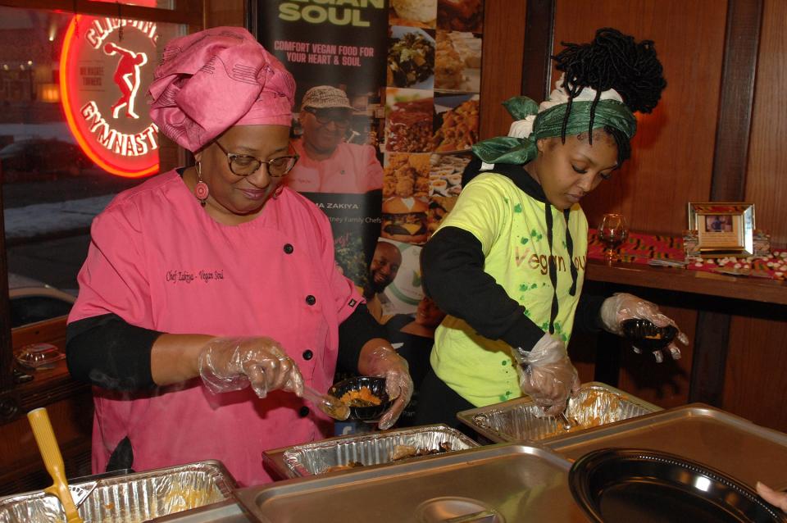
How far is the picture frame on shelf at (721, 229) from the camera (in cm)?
312.3
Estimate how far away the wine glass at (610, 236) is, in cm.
310.7
